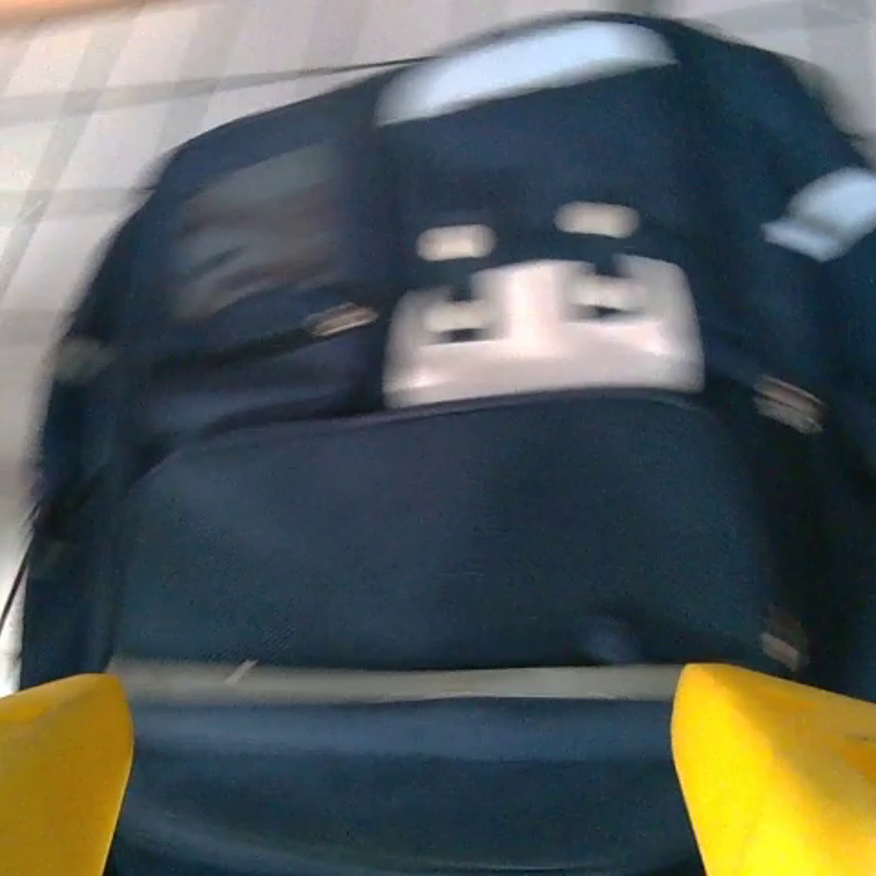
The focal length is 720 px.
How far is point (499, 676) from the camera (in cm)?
23.6
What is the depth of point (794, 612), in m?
0.225
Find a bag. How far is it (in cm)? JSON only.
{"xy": [490, 375], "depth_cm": 28.9}
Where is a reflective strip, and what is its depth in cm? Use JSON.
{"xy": [584, 50], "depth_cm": 32.7}
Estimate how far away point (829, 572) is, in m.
0.233
